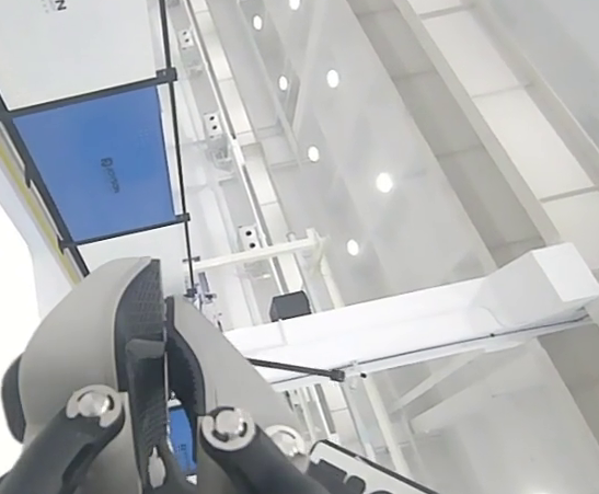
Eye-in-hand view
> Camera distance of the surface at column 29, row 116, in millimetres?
2430 mm
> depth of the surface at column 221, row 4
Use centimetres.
632.8 cm
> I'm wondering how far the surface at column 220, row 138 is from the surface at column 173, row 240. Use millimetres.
2184 mm
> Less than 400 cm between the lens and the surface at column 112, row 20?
yes
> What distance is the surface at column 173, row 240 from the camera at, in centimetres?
409.5 cm
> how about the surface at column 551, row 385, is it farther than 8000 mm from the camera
no
